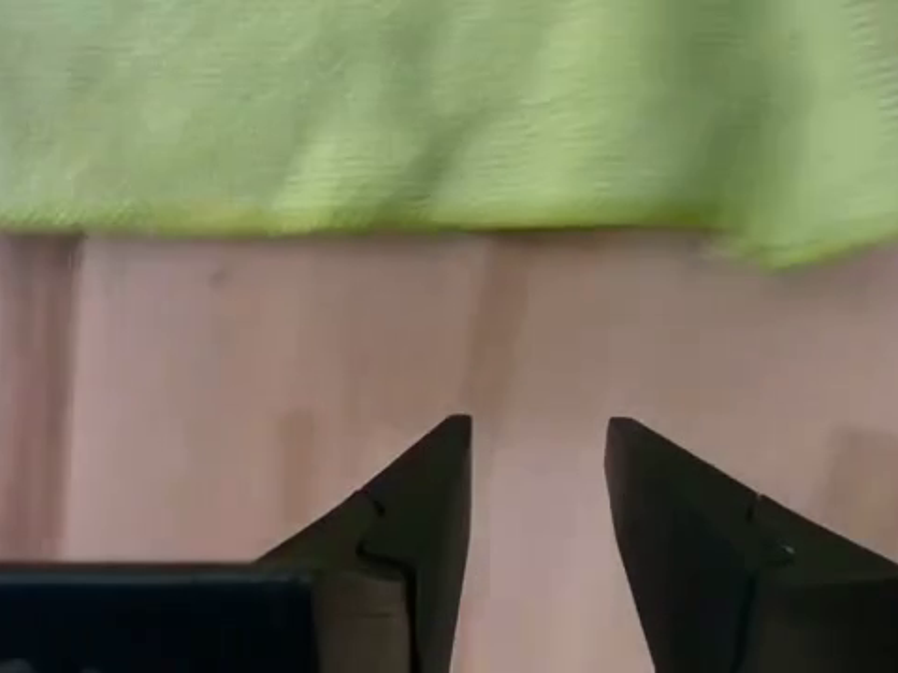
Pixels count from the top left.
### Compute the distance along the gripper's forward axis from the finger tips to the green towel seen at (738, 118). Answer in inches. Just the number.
1.5

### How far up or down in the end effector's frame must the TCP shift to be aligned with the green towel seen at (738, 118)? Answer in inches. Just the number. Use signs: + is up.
2.2

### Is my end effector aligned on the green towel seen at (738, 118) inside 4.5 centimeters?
no

